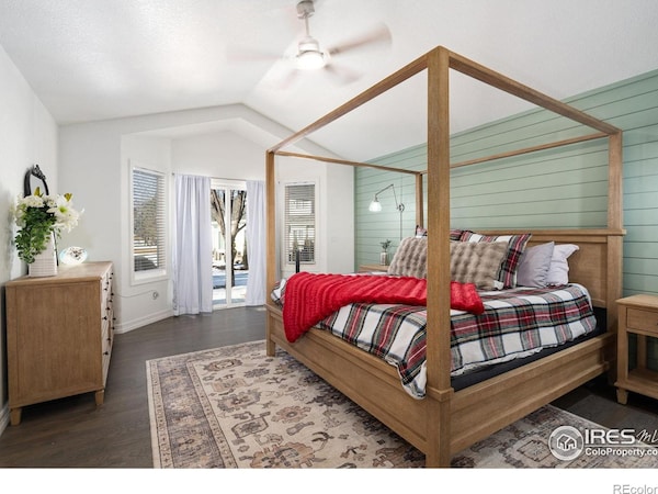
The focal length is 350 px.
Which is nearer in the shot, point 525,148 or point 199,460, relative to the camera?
point 199,460

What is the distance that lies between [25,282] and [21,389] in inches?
26.0

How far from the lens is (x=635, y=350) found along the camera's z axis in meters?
2.71

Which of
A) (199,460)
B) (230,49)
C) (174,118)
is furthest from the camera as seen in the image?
(174,118)

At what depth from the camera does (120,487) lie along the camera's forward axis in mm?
1415

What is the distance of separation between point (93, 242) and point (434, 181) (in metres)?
4.20

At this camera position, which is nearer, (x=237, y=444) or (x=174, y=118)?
(x=237, y=444)

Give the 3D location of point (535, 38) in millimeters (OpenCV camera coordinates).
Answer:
(1564, -1571, 2609)

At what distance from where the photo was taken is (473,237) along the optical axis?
3.49 metres

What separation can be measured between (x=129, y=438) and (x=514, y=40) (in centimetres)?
380

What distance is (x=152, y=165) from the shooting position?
4.80 metres

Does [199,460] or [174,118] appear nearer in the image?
[199,460]

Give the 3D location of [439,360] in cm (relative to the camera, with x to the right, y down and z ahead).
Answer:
(50, 52, 158)

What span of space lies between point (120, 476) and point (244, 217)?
462 cm

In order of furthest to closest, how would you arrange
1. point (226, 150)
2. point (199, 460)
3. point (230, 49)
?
1. point (226, 150)
2. point (230, 49)
3. point (199, 460)

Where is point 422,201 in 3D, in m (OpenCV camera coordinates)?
(1.27, -0.62, 4.69)

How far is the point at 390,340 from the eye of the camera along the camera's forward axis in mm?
1871

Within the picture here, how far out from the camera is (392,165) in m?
5.26

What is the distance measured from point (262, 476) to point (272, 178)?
2571mm

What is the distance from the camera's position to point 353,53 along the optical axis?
325 centimetres

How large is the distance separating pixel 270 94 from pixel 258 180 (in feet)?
5.57

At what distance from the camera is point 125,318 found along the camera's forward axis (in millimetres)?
4377

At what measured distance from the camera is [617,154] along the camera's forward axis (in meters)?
2.70
